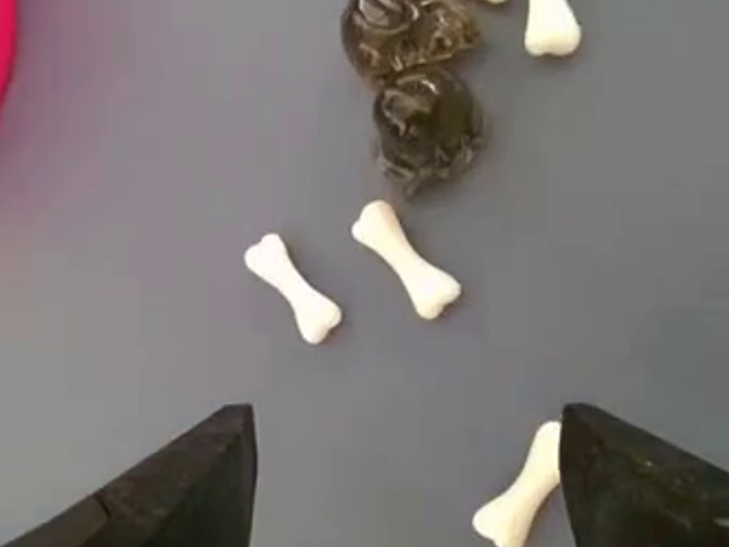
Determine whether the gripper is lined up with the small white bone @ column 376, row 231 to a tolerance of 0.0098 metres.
no
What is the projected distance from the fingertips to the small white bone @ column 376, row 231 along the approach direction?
0.039 metres
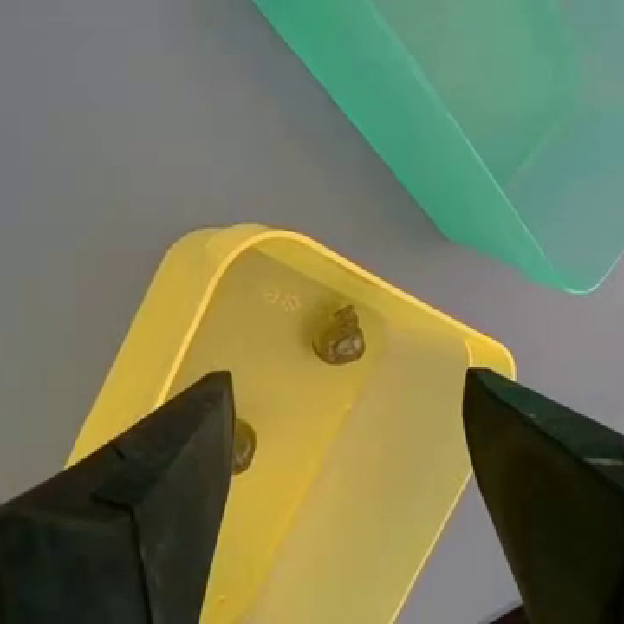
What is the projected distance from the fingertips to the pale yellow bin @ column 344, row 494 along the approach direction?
0.107 metres
